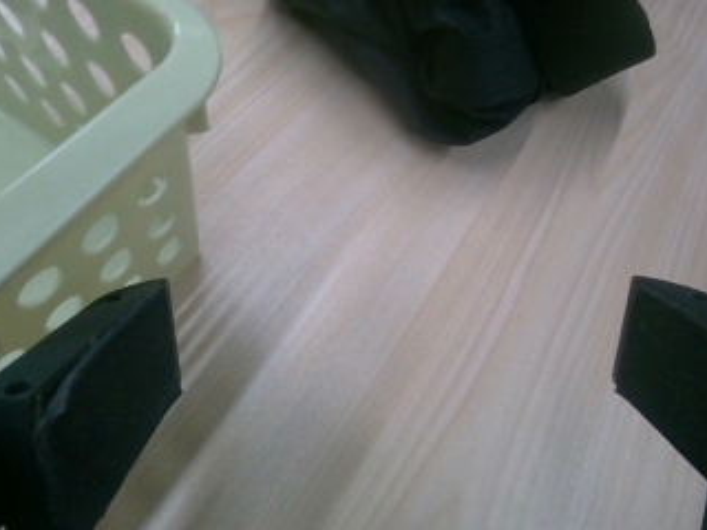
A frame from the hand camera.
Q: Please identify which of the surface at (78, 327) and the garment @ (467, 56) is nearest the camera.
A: surface at (78, 327)
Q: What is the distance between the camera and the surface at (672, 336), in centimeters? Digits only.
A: 8.0
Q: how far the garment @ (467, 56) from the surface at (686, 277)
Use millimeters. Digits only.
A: 130
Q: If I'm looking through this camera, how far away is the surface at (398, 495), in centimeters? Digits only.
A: 13.7
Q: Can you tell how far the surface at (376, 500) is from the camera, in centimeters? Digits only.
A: 13.5
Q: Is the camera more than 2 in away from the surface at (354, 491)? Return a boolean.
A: true
